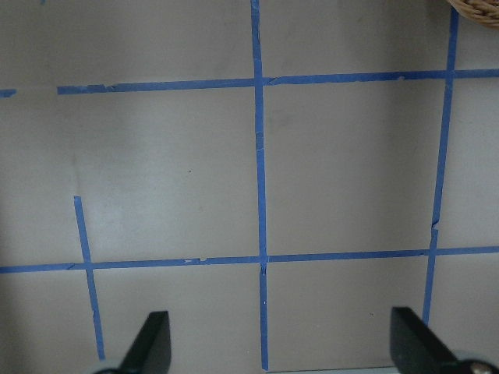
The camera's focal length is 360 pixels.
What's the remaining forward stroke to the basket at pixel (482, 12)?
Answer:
Something like 0.223 m.
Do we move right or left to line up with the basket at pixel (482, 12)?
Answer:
I'd say right.
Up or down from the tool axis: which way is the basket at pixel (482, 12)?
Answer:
Go up.
